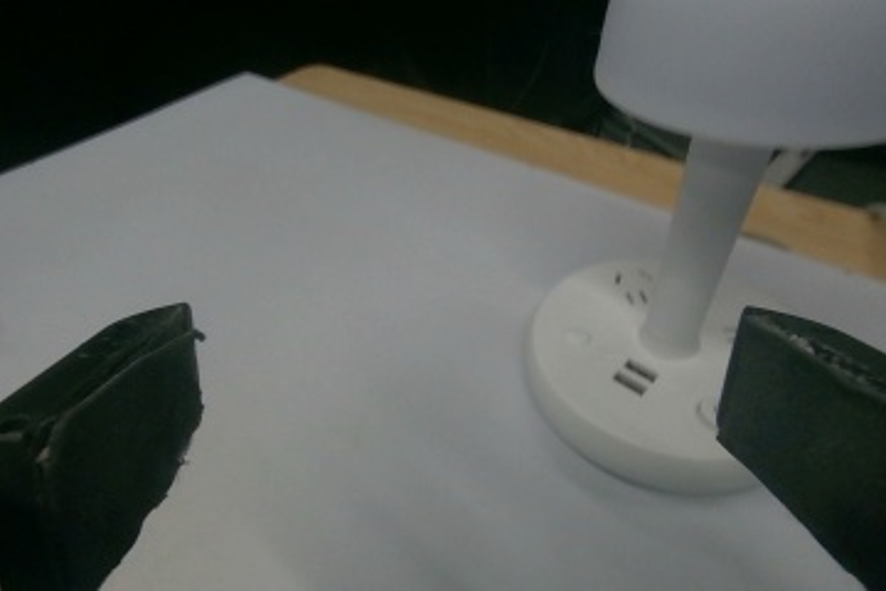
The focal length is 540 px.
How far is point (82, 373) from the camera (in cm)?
6.7
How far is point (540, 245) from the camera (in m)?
0.331
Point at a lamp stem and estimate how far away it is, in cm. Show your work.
Location: (724, 166)
Edges: (670, 236), (727, 257)
Span in pixels = sqrt((727 - 670)^2 + (257 - 236)^2) = 61 px
Actual span: about 2.0 cm
Depth = focal length * actual span / span in pixels = 540 * 2.0 / 61 = 17.7 cm
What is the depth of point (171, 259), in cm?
36.1
